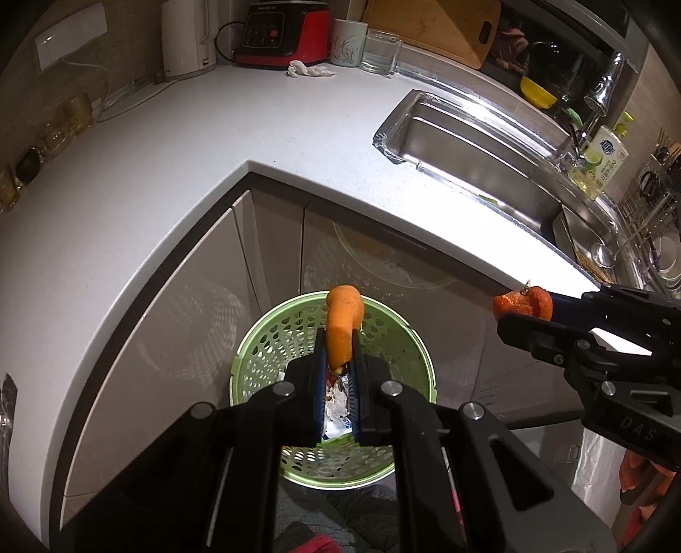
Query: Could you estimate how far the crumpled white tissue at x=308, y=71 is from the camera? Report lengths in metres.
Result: 0.432 metres
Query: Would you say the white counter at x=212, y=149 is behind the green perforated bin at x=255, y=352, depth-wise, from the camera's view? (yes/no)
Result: No
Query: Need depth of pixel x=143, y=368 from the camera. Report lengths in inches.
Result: 8.7 inches
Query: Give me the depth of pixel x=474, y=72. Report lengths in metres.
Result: 0.470 metres
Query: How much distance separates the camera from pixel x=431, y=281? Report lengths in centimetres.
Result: 30.0 centimetres
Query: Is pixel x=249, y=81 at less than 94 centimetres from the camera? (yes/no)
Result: Yes
